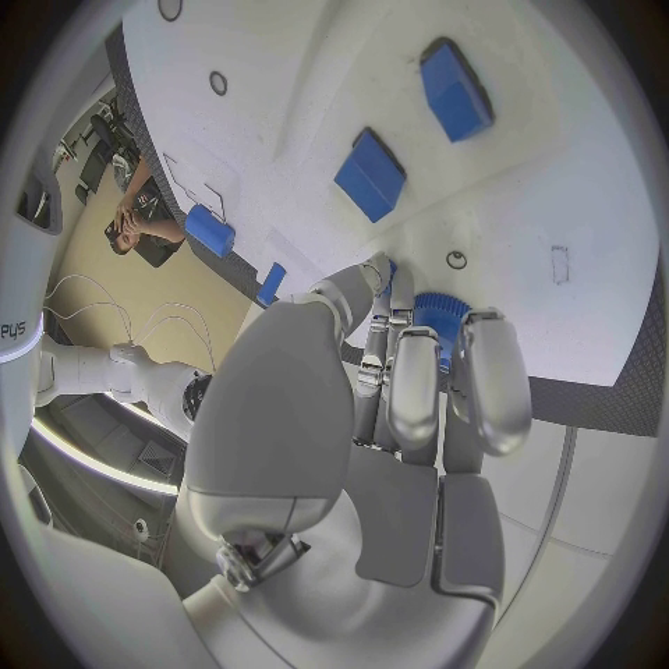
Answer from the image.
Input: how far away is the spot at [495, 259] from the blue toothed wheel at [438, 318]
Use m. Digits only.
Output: 0.052
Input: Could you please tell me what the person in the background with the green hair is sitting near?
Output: The person's hair is dark, not green.
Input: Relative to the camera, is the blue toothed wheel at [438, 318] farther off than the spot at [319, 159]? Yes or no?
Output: yes
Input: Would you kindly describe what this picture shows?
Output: A silvery robotic hand reaches over a white table holding several blue objects, with a person and another robot arm visible in the background.
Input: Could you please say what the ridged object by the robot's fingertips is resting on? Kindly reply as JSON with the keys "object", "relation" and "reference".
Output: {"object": "ridged object", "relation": "on", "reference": "white table"}
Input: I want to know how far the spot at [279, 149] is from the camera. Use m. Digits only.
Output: 0.081
